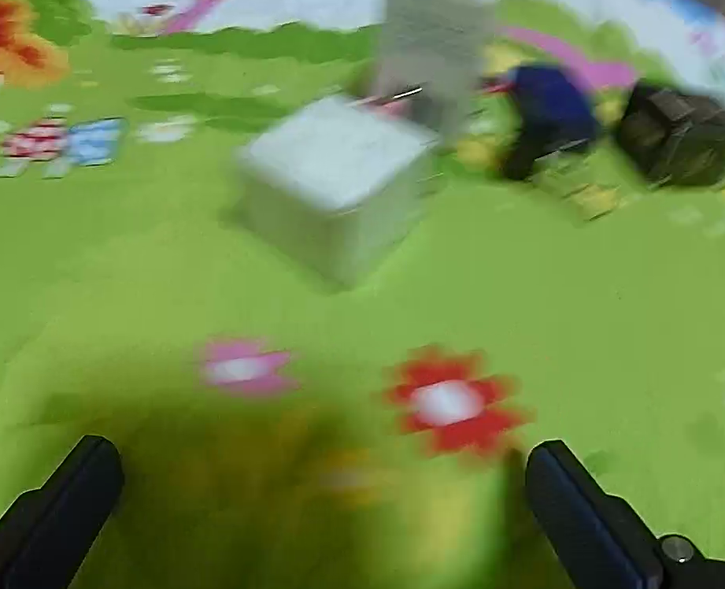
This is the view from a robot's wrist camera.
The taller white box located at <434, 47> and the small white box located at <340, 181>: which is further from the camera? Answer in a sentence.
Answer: Comparing the small white box located at <340, 181> and the taller white box located at <434, 47>, the more distant object is the taller white box.
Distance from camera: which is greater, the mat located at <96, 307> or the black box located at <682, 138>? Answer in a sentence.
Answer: Ranking the mat located at <96, 307> and the black box located at <682, 138> by depth, the farther comes out as the black box.
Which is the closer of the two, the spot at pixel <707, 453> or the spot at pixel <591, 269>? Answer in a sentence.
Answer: Comparing the spot at pixel <707, 453> with the spot at pixel <591, 269>, the nearer to the camera is the spot at pixel <707, 453>.
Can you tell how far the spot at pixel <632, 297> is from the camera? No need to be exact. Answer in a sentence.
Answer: The spot at pixel <632, 297> lies at roughly 16 centimetres from the camera.
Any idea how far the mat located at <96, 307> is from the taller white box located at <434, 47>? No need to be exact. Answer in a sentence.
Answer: A string stretched from the mat located at <96, 307> to the taller white box located at <434, 47> would measure 15 centimetres.
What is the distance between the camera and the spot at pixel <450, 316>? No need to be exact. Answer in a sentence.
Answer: The range from the camera to the spot at pixel <450, 316> is 14 centimetres.
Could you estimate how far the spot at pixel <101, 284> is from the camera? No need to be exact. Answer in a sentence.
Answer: The spot at pixel <101, 284> is at a depth of 13 centimetres.
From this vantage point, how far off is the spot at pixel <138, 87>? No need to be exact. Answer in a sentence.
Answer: In camera coordinates, the spot at pixel <138, 87> has a depth of 20 centimetres.
